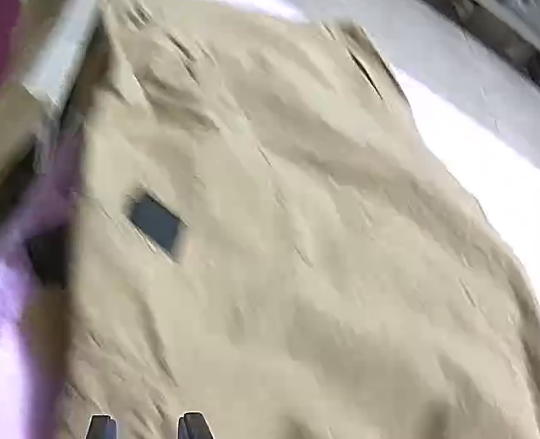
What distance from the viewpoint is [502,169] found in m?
0.57

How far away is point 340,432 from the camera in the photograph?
0.791 feet

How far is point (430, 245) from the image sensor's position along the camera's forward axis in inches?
13.95

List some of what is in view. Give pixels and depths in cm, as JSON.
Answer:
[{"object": "tan garment", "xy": [287, 228], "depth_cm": 31.0}]

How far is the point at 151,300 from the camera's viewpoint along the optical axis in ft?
0.79

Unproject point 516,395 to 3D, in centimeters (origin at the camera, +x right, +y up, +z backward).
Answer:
(14.1, -9.3, -31.8)

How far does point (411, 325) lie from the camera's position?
0.30 metres

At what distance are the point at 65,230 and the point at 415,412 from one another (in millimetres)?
173

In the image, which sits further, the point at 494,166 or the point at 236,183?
the point at 494,166

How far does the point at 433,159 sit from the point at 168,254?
0.816 feet

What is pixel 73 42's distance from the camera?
1.101ft

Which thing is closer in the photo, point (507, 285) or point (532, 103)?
point (507, 285)

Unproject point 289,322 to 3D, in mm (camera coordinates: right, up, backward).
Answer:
(9, -43, -262)

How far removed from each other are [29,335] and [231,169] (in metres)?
0.14

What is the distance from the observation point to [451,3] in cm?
233.0

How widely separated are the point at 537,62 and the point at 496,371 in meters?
2.42

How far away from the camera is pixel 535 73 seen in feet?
7.84

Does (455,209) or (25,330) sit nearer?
(25,330)
